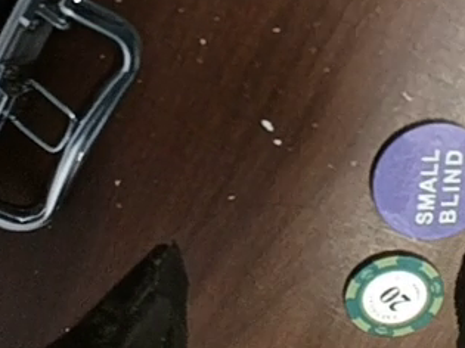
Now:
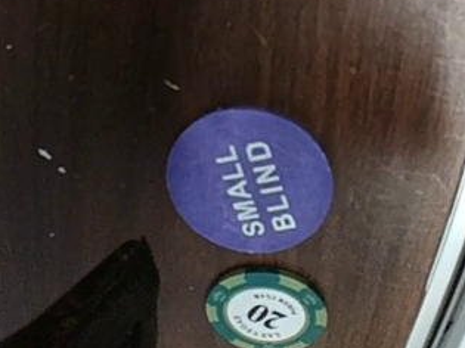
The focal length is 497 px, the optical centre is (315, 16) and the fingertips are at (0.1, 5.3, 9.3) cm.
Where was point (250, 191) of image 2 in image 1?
[436, 187]
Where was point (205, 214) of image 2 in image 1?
[394, 200]
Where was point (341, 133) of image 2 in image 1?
out of view
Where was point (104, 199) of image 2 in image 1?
[306, 175]
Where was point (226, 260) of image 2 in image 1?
[387, 242]
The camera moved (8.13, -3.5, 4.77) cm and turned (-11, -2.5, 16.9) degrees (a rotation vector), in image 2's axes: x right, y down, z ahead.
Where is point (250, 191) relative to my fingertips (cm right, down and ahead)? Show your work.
In image 1: (436, 187)
Lens distortion: large, but it mostly cancels out here
With the camera's turn undone = (436, 187) rotated by (11, 2.5, -16.9) degrees = (484, 45)
Parallax in x = 484 - 250 = 234 px
Pixels from centre = 484 - 315 = 169 px
Depth = (focal length × move right - pixels from centre × move ahead) / parallax = (497 × 8.13 - 169 × 4.77) / 234 = (4040.61 - 806.13) / 234 = 3234.48 / 234 = 13.8 cm
Right of the camera ≈ -1.9 cm
Down from the camera ≈ 5.1 cm
From the fingertips = (right, down, depth) - fingertips = (-1.9, 5.1, 13.8) - (0.1, 5.3, 9.3) = (-2.0, -0.2, 4.5) cm
If I closed now, would that point be between the fingertips? no
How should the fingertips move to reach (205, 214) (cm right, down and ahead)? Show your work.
In image 1: (394, 200)
Lens distortion: large, but it mostly cancels out here
With the camera's turn undone = (394, 200) rotated by (11, 2.5, -16.9) degrees = (447, 68)
Parallax in x = 447 - 205 = 242 px
Pixels from centre = 447 - 315 = 132 px
Depth = (focal length × move right - pixels from centre × move ahead) / parallax = (497 × 8.13 - 132 × 4.77) / 242 = (4040.61 - 629.64) / 242 = 3410.97 / 242 = 14.1 cm
Right of the camera ≈ -3.3 cm
Down from the camera ≈ 6.0 cm
From the fingertips = (right, down, depth) - fingertips = (-3.3, 6.0, 14.1) - (0.1, 5.3, 9.3) = (-3.4, 0.7, 4.8) cm
If I closed now, would that point be between the fingertips? no
